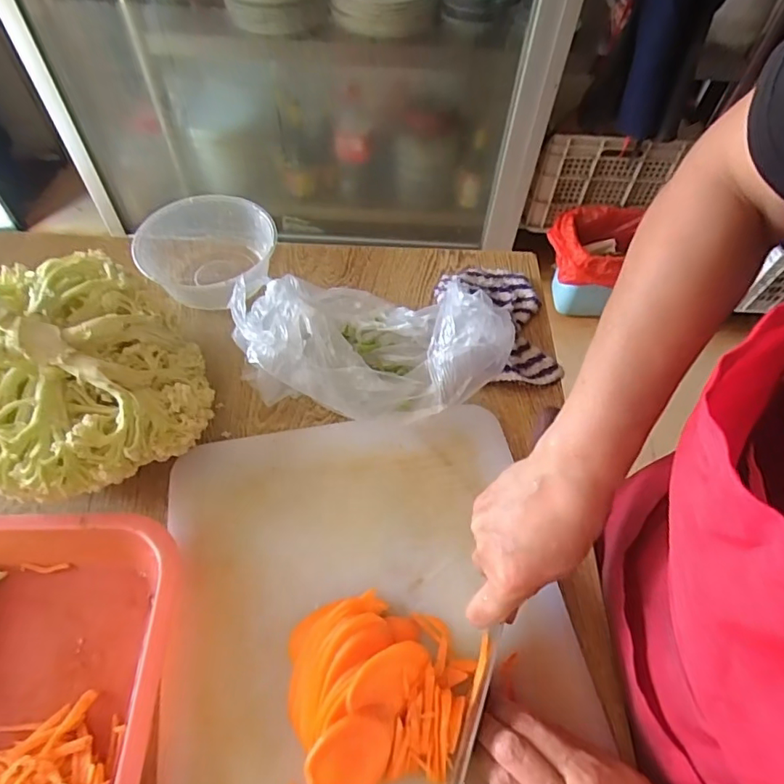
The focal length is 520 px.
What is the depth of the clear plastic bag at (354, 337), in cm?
49.5
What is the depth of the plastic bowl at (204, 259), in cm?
58.1
